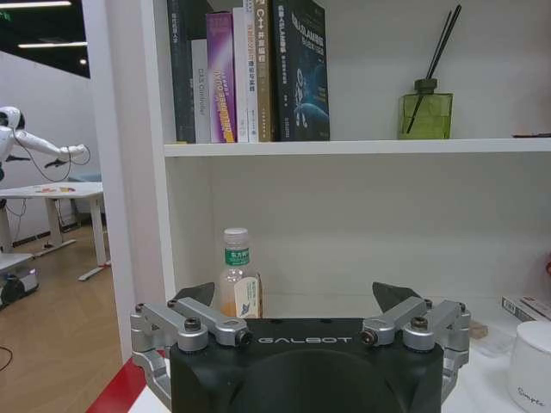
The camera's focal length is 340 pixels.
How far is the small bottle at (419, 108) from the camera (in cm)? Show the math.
Physical size ≈ 9.5 cm
Endpoints: (400, 107), (451, 110)
Size in pixels = sqrt((451 - 400)^2 + (110 - 107)^2) = 51 px
Distance = focal length * physical size / size in pixels = 340 * 9.5 / 51 = 63.3 cm
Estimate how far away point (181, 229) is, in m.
0.573
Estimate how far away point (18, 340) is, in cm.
200.1
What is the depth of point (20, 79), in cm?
393.7
